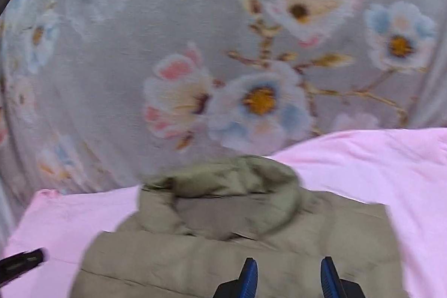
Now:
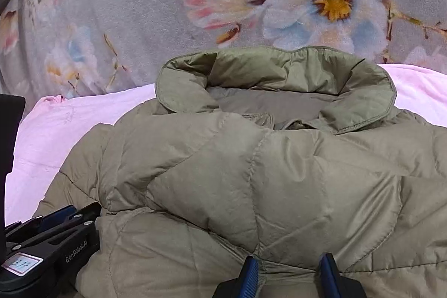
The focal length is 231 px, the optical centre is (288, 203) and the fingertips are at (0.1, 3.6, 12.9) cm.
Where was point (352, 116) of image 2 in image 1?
[263, 225]
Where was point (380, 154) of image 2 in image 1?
[285, 252]
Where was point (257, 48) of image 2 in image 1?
[203, 163]
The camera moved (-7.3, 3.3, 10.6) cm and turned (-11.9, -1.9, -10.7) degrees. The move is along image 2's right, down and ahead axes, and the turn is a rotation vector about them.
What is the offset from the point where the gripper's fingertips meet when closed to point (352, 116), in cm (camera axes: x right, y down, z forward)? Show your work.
Match in image 1: (263, 225)
Lens distortion: too large to triangulate
Depth ≈ 17.6 cm
Right of the camera ≈ 5.3 cm
Down from the camera ≈ -7.1 cm
From the fingertips = (right, down, depth) - fingertips = (5.3, -7.1, 17.6) - (0.1, 3.6, 12.9) = (5.2, -10.7, 4.7) cm
Would closing now pinch that exact spot? no
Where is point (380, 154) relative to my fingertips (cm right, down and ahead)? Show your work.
Match in image 1: (285, 252)
Lens distortion: too large to triangulate
Depth ≈ 15.0 cm
Right of the camera ≈ 6.5 cm
Down from the camera ≈ -3.4 cm
From the fingertips = (right, down, depth) - fingertips = (6.5, -3.4, 15.0) - (0.1, 3.6, 12.9) = (6.4, -7.0, 2.1) cm
Would closing now pinch that exact spot? no
